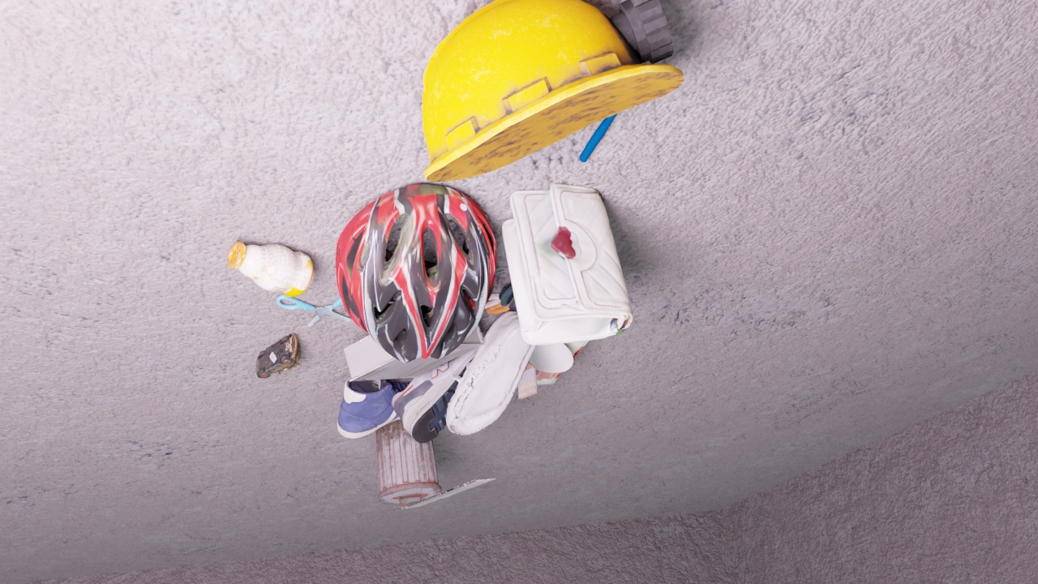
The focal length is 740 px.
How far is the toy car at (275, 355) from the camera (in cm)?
124.7
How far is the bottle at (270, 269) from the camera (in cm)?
98.0
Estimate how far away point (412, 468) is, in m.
1.51
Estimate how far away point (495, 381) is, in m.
1.24
